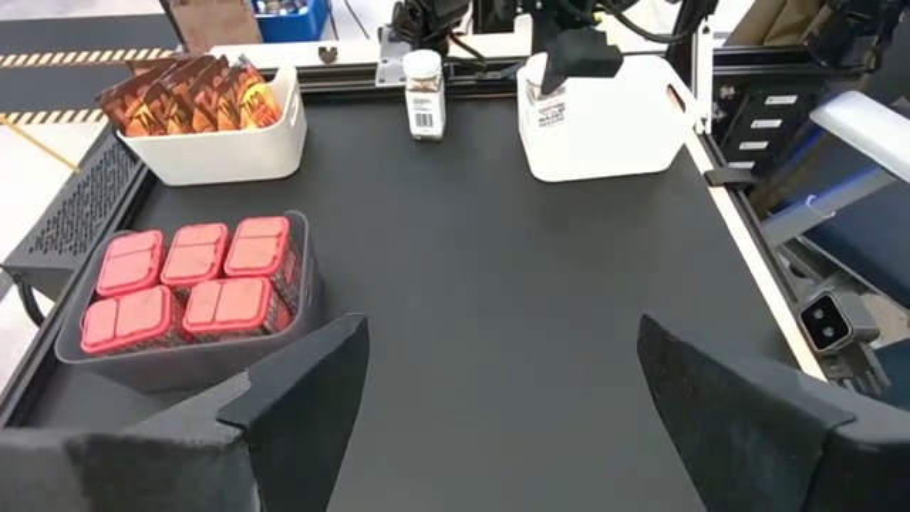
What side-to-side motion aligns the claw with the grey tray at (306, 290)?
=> Lining my fingers up with the grey tray at (306, 290) takes a sideways move of 14.3 cm to the left.
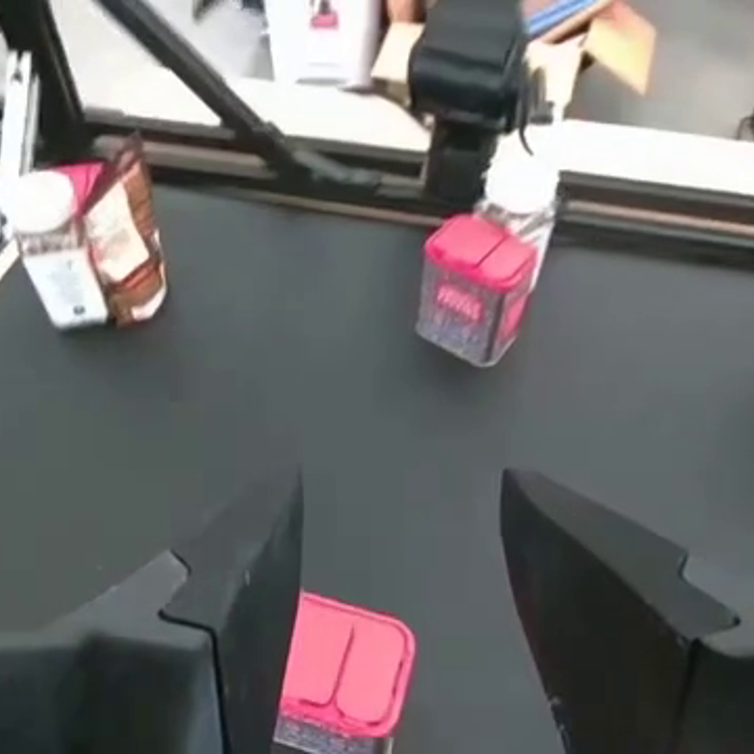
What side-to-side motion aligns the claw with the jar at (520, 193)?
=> Lining my fingers up with the jar at (520, 193) takes a sideways move of 10.6 cm to the right.
